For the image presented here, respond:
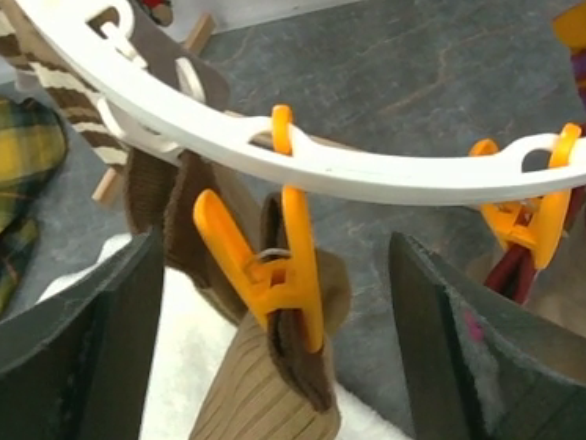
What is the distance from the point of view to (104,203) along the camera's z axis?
0.69 metres

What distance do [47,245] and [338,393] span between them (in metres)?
0.37

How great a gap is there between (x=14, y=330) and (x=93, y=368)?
0.01m

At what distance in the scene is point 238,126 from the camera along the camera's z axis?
136mm

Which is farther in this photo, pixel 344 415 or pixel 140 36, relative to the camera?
pixel 344 415

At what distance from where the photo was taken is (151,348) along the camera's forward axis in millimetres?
137

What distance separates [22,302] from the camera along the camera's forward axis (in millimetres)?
671

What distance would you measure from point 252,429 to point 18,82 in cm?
73.6

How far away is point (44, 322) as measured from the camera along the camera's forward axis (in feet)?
0.30

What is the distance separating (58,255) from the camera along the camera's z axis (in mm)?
685

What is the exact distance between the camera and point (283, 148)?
0.14 m

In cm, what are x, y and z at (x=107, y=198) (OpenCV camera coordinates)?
(-20.8, -2.4, 68.7)

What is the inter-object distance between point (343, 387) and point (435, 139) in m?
0.27

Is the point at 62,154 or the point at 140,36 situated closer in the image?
the point at 140,36

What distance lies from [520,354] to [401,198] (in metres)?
0.06

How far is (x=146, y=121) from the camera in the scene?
14.5 cm

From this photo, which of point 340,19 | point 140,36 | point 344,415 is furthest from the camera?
point 340,19

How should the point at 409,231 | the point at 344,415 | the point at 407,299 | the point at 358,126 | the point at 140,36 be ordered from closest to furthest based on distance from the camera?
the point at 407,299 → the point at 140,36 → the point at 344,415 → the point at 409,231 → the point at 358,126

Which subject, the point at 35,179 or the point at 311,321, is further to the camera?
the point at 35,179

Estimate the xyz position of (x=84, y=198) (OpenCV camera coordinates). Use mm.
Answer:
(-242, -25, 706)

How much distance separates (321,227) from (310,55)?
22.0 centimetres

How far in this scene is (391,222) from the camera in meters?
0.62

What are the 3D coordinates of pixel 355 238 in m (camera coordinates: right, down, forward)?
(0.063, 0.017, 0.627)
